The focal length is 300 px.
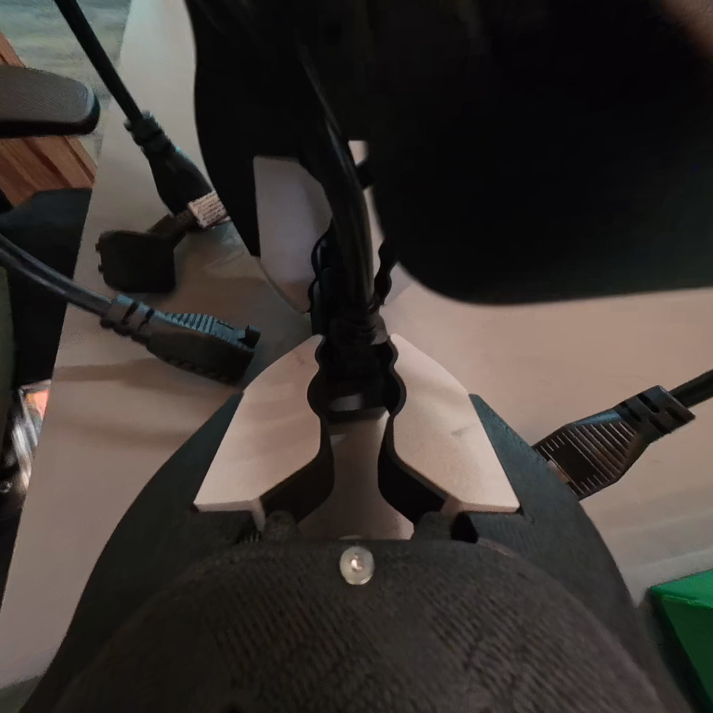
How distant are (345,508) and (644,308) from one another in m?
0.25

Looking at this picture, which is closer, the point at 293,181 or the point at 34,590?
the point at 293,181

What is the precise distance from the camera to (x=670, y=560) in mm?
145

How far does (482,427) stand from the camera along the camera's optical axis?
0.267ft

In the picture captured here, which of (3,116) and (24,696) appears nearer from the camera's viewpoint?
(24,696)

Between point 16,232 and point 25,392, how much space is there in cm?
13.3

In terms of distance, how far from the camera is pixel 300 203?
4.06 inches

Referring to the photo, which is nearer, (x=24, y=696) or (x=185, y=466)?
(x=185, y=466)

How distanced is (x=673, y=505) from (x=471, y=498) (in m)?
0.17

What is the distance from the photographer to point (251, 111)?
0.08 meters

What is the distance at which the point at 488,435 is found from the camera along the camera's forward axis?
0.08 metres

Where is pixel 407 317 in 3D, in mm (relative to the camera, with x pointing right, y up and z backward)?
(34, 26, -197)

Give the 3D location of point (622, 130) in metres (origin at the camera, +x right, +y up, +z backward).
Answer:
(0.024, 0.020, -0.027)

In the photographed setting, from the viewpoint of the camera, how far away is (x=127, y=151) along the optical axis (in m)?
0.25

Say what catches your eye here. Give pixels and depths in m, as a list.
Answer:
- flat black plug (135,262): 0.171 m
- ribbed plug (602,443): 0.130 m
- green block (686,636): 0.108 m
- chair armrest (42,104): 0.279 m
- ribbed connector (193,343): 0.138 m

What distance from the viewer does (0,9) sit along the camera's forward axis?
183.1cm

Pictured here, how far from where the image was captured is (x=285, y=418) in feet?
0.27

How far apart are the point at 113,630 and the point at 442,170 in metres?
0.08
